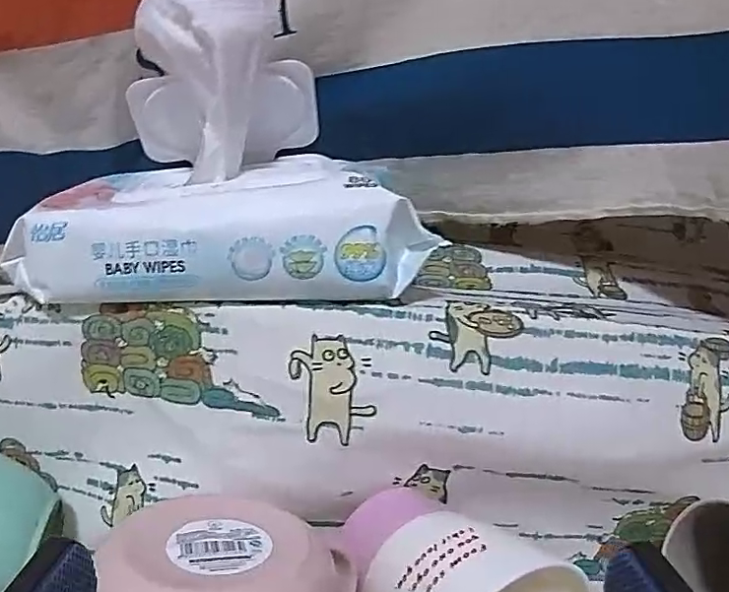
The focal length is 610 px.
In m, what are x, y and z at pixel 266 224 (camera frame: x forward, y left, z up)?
(0.273, 0.044, 0.033)

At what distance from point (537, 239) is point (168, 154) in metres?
0.262

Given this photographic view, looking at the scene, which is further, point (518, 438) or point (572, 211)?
point (572, 211)

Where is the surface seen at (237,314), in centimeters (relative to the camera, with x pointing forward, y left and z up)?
(28.8, 6.1, -0.9)

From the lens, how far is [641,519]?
0.301 metres

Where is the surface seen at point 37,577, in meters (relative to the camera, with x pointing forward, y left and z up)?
(0.084, 0.056, -0.047)

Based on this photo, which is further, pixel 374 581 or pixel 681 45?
pixel 681 45

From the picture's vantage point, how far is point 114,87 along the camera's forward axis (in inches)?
13.26

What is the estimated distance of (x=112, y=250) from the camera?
10.55 inches

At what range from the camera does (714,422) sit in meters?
0.279

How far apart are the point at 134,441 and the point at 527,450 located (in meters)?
0.203

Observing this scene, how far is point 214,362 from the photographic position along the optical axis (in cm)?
28.9

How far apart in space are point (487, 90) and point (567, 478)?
0.715 feet

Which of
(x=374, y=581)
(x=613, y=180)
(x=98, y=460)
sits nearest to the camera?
(x=374, y=581)

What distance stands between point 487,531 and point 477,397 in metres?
0.070

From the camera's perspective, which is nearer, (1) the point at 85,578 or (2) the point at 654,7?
(1) the point at 85,578

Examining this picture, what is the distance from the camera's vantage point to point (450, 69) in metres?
0.332

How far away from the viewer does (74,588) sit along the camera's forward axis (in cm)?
9.4

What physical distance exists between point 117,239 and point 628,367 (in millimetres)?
256

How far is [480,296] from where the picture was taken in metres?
0.344

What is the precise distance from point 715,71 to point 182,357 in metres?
0.327

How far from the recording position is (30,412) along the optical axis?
298mm

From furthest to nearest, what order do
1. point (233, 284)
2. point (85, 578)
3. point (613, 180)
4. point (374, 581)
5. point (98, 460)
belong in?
point (613, 180), point (98, 460), point (233, 284), point (374, 581), point (85, 578)
